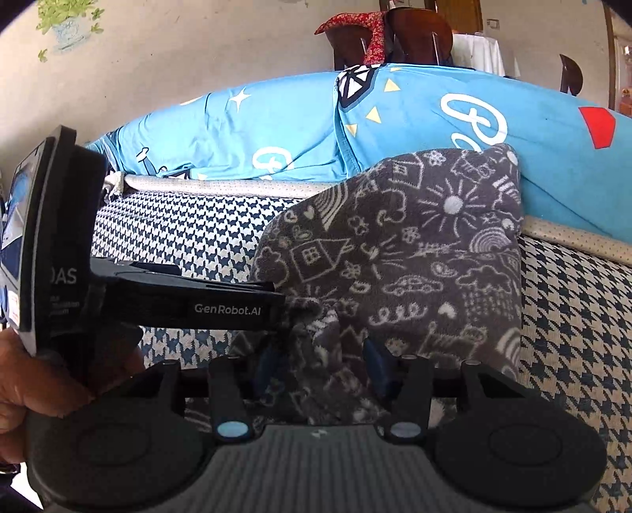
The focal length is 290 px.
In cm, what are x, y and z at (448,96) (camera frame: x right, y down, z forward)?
(15.3, -21.0, 27.6)

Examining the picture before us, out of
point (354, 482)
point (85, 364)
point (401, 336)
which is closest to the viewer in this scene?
point (354, 482)

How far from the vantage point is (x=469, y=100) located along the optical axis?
26.6 cm

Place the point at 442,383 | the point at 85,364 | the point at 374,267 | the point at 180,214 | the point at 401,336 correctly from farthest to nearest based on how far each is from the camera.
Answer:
1. the point at 180,214
2. the point at 374,267
3. the point at 401,336
4. the point at 85,364
5. the point at 442,383

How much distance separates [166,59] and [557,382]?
156.1 centimetres

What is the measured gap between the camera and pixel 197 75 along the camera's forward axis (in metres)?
1.068

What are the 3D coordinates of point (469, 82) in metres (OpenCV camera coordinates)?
(0.179, -0.227, 0.260)

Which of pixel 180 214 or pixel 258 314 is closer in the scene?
pixel 258 314

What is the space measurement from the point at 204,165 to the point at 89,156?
457 mm

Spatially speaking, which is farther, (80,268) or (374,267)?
(374,267)

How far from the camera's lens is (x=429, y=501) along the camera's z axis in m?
0.036

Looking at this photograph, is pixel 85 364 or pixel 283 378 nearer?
pixel 85 364

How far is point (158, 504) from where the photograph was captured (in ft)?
0.106

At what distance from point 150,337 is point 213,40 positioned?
1461 mm

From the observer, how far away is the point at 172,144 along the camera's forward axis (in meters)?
0.523

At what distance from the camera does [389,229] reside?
223 millimetres

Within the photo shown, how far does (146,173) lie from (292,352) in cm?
67.5

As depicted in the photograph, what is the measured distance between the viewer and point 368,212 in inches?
9.04

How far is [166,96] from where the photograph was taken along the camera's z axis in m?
1.020

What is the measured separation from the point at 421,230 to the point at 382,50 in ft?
4.411

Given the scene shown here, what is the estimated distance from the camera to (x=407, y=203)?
0.218 metres

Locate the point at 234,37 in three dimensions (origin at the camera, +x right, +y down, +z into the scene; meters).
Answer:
(-0.422, -1.189, 1.078)

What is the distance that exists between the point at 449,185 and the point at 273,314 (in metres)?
0.172
